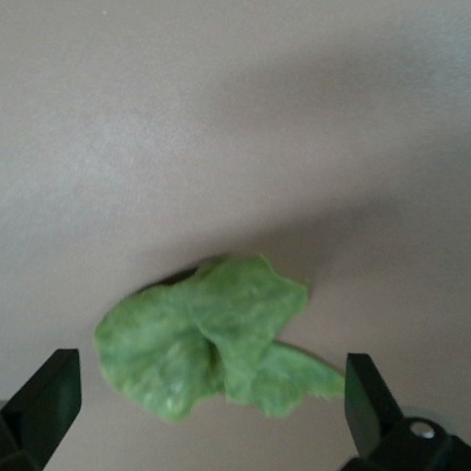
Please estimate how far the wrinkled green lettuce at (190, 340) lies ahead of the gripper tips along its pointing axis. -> 6 centimetres.
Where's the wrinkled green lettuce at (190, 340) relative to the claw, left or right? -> Left.
